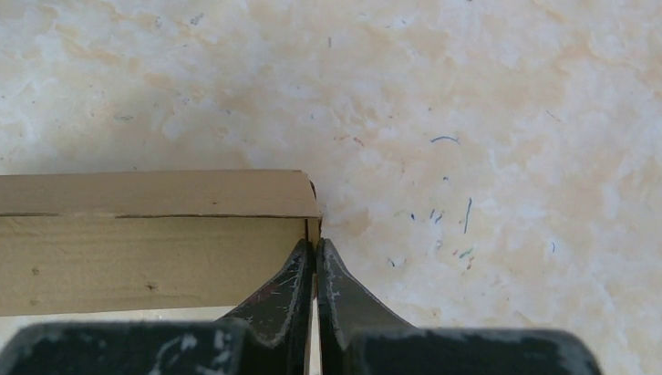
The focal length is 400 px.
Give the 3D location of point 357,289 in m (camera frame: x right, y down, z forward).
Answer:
(0.007, 0.025, 0.096)

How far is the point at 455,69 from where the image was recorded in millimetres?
283

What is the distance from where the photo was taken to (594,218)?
281mm

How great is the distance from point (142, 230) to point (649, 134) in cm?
34.8

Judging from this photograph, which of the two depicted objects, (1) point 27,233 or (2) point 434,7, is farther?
(2) point 434,7

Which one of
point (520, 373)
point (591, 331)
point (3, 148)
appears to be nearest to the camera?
point (520, 373)

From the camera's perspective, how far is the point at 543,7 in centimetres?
29.7

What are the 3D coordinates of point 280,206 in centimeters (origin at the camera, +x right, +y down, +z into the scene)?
(-1.7, 0.6, 13.2)

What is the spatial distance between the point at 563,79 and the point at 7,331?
0.405m

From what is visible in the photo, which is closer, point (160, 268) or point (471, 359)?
point (471, 359)

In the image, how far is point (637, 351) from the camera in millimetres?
273

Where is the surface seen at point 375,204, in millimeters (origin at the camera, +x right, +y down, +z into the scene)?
(29, 12, 264)

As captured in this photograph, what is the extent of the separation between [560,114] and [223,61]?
0.242 metres

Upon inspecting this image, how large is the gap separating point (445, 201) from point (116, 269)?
20.4 centimetres

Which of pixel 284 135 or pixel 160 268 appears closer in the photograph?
pixel 160 268

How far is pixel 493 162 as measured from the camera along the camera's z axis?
0.910ft

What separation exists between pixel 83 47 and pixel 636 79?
0.396 metres

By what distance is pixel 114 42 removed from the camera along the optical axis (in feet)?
0.841

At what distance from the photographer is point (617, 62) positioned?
29.9cm

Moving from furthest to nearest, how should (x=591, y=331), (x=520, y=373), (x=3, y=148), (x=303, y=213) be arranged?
(x=591, y=331)
(x=3, y=148)
(x=303, y=213)
(x=520, y=373)

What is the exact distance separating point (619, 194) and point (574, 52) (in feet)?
0.362

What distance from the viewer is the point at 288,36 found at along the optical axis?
0.889ft

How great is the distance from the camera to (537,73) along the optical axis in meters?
0.290
